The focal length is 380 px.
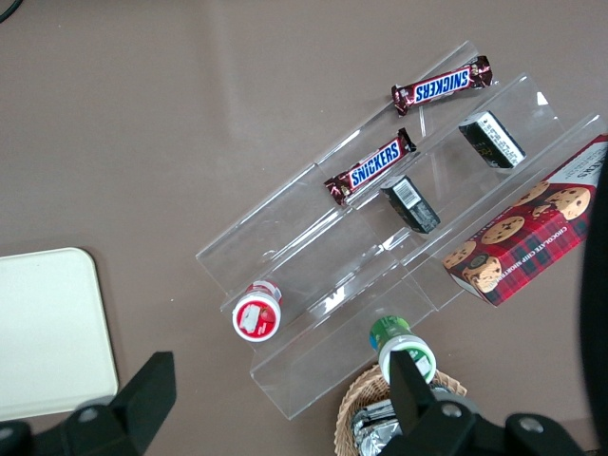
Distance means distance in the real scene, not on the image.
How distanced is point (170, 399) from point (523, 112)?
0.57m

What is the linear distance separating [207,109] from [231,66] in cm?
7.1

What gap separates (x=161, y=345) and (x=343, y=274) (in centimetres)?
31.3

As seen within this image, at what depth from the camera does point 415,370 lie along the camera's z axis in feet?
0.41

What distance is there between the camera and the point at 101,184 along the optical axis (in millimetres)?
566

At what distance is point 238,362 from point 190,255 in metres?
0.19

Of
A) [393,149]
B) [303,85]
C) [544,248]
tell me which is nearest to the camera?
[544,248]

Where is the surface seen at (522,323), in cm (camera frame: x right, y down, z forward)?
(33.4, 15.4, 59.5)

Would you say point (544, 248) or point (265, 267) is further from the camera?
point (265, 267)

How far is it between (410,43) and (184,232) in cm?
43.9

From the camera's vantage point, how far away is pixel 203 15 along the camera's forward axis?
21.57 inches

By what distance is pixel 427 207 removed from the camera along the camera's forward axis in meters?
0.43

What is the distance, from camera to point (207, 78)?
0.56 metres

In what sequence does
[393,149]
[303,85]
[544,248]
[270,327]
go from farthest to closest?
[303,85], [393,149], [270,327], [544,248]

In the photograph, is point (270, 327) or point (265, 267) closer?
point (270, 327)

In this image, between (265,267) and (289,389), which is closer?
(289,389)

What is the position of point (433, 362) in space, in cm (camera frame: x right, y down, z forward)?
(12.0, 13.4, 36.8)

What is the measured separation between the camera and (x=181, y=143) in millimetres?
563

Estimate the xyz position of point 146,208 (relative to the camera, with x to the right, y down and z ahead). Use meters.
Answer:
(-0.246, -0.025, 0.570)

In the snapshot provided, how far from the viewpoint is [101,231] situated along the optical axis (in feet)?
1.88

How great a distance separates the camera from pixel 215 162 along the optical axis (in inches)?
22.34

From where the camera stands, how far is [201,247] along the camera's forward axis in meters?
0.58

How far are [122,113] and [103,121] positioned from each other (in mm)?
30
